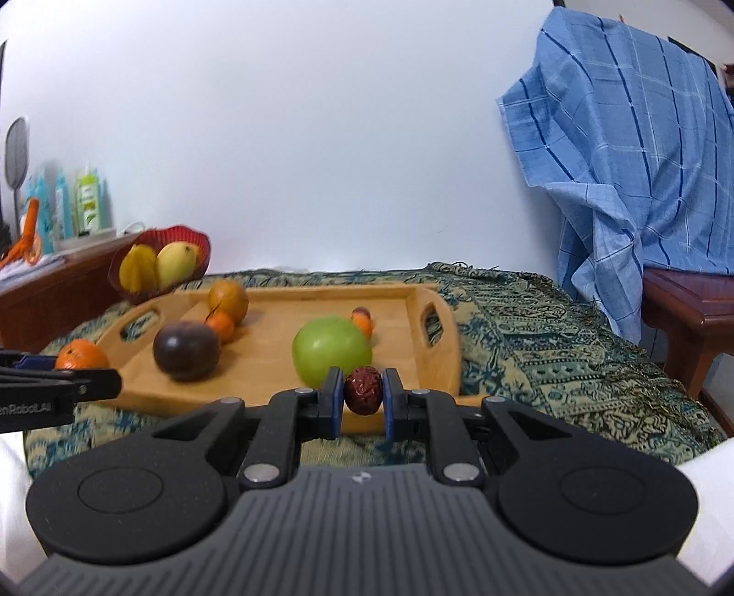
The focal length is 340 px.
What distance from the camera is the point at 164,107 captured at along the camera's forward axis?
0.682m

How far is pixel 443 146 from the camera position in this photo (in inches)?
26.74

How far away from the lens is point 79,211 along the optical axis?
24.79 inches

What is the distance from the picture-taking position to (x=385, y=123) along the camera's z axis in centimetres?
67.4

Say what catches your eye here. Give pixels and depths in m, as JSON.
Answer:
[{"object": "red date", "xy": [363, 390], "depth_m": 0.124}, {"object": "tangerine", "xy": [81, 355], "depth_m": 0.155}]

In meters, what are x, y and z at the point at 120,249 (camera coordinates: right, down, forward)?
(-0.509, -0.091, 0.583)

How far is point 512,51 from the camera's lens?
587mm

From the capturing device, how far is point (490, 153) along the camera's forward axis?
0.674 meters

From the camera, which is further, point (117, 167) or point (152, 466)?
point (117, 167)

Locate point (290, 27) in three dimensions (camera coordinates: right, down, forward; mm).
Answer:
(-172, -621, 610)

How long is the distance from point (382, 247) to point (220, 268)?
402 mm

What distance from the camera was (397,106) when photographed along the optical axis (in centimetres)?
66.0

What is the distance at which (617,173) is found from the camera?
1.645ft

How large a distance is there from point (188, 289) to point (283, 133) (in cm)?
41.7

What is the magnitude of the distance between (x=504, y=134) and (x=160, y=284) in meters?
0.762

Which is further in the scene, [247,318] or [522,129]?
[522,129]

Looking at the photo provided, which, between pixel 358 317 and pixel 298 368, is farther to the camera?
pixel 358 317

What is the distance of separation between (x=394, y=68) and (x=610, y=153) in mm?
480
